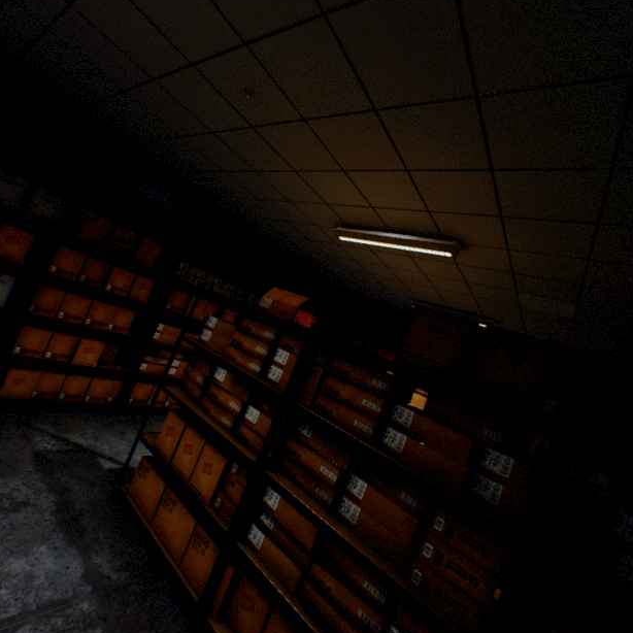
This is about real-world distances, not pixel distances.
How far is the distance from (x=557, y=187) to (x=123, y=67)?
2794mm

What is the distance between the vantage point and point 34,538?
196 cm

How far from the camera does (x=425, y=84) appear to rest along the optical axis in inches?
56.8

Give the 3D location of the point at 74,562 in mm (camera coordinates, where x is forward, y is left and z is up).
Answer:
(1919, 1421, -1444)

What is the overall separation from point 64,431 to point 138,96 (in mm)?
3067

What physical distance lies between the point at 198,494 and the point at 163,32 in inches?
105

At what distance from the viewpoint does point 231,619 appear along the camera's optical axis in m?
1.81

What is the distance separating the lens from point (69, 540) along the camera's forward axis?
204 centimetres

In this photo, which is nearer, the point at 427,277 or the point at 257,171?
the point at 257,171

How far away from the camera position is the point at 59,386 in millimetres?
3433

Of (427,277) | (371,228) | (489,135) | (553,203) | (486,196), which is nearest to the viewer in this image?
(489,135)

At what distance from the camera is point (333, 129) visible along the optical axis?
1988 mm

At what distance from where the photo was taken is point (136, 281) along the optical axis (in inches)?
148

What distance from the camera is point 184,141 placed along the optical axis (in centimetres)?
299

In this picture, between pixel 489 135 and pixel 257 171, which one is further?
pixel 257 171

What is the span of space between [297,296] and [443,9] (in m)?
1.77

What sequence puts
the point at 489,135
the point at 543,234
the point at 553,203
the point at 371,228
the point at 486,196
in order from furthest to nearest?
the point at 371,228, the point at 543,234, the point at 486,196, the point at 553,203, the point at 489,135

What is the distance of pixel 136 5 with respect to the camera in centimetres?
164

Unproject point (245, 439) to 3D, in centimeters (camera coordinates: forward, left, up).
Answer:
(211, 45, -79)

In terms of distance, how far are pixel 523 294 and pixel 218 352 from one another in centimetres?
301

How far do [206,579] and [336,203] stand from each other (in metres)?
2.90

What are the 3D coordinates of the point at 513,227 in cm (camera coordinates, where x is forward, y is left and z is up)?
(226, -134, 61)
